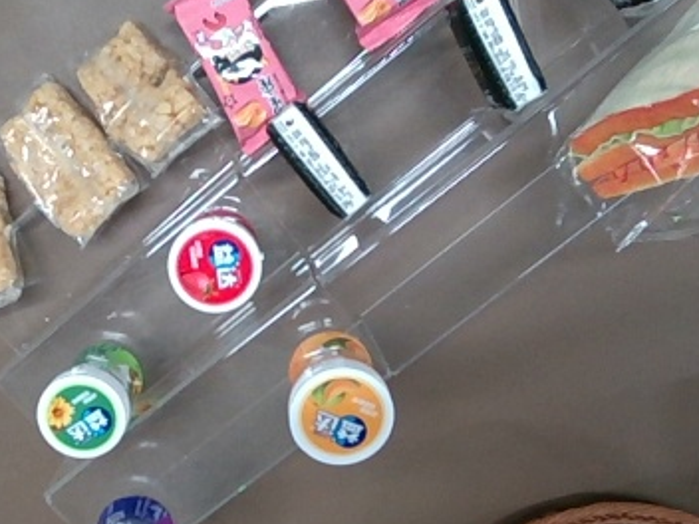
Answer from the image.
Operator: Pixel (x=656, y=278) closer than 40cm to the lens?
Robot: no
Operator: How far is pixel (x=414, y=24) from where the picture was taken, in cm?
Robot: 55cm
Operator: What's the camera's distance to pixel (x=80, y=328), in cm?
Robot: 61cm
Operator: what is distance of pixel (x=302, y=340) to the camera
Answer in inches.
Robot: 19in
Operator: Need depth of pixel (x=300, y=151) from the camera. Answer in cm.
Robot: 46cm
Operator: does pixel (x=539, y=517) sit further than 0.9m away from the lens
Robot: no
